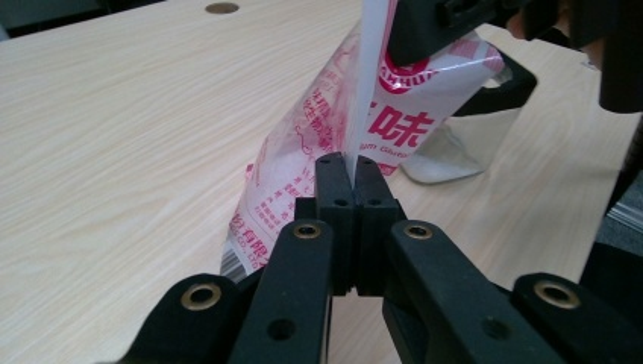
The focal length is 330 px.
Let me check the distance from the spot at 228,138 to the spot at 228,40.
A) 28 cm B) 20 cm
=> B
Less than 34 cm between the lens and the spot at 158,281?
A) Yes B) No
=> A
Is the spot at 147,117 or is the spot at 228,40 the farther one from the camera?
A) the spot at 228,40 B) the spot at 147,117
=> A
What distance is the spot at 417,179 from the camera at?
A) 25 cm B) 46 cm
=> A
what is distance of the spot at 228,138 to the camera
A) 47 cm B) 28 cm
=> B
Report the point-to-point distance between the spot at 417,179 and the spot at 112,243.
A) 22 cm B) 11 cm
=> A
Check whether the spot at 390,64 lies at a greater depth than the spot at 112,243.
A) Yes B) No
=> B
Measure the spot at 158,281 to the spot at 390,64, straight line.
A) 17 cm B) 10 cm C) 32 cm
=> A
